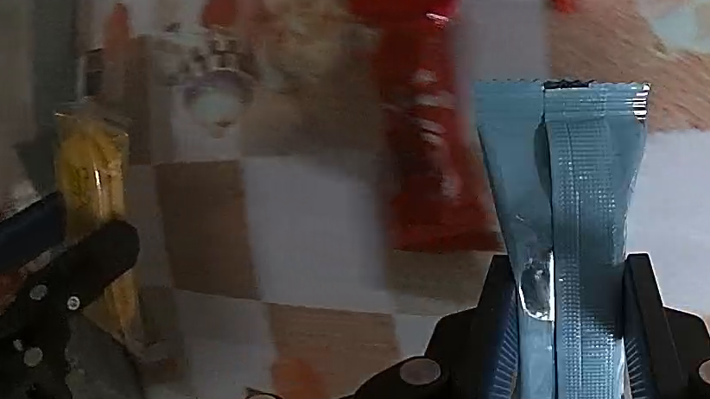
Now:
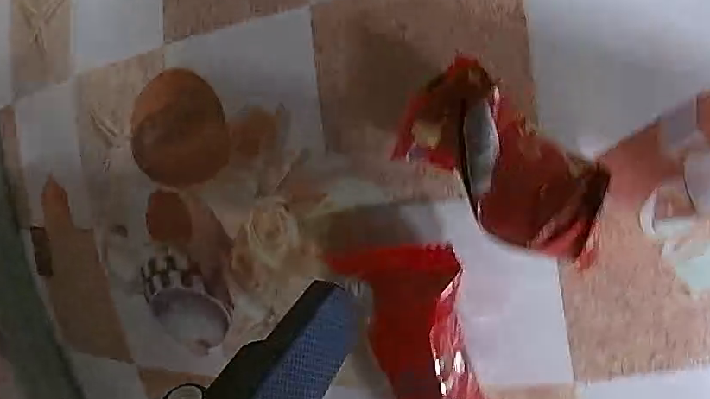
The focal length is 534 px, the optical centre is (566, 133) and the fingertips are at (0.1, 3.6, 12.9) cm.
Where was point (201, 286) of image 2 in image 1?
[235, 64]
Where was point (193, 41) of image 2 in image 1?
out of view
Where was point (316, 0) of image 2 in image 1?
out of view
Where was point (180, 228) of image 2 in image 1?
[229, 14]
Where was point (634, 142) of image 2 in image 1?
out of view
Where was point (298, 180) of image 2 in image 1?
out of view
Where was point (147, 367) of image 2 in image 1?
[163, 163]
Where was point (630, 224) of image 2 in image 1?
out of view
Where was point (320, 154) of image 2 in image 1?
out of view
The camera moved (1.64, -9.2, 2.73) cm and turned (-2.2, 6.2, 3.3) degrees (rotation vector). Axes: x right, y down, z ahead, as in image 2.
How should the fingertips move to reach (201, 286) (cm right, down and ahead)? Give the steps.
In image 1: (235, 64)
Lens distortion: too large to triangulate
Depth ≈ 15.3 cm
Right of the camera ≈ -13.1 cm
Down from the camera ≈ 5.5 cm
Offset = (right, down, depth) - fingertips = (-13.1, 5.5, 15.3) - (0.1, 3.6, 12.9) = (-13.2, 1.9, 2.4) cm
If I closed now, would that point be between the fingertips? no
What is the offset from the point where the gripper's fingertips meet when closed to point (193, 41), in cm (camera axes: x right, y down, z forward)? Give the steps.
In image 1: out of view, so can't triangulate
Depth ≈ 14.3 cm
Right of the camera ≈ -12.4 cm
Down from the camera ≈ -3.1 cm
Offset = (right, down, depth) - fingertips = (-12.4, -3.1, 14.3) - (0.1, 3.6, 12.9) = (-12.5, -6.7, 1.4) cm
If I closed now, would that point be between the fingertips? no
